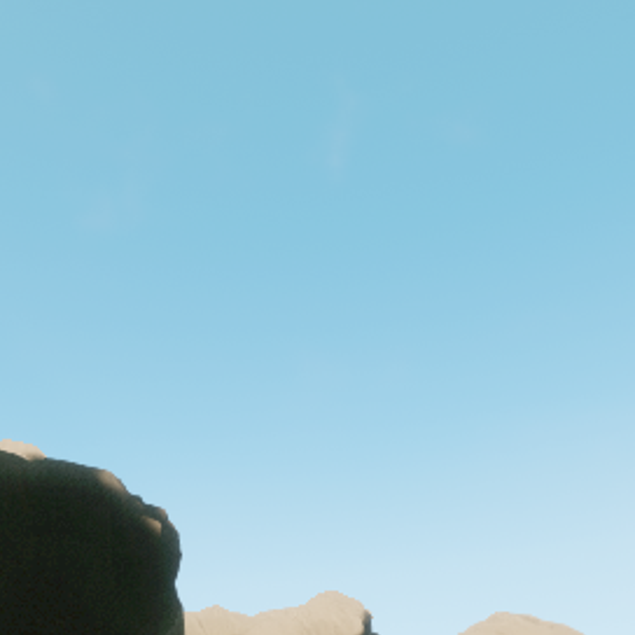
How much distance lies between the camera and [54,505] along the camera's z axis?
21425 mm

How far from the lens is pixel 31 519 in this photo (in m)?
20.8

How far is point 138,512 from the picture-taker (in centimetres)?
2404

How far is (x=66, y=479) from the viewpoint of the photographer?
75.4 feet

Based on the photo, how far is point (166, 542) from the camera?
80.9 feet

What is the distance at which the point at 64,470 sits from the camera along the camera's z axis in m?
23.2

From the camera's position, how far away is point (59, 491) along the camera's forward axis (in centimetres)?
2197

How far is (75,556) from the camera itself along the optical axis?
1979cm

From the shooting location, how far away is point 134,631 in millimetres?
18803
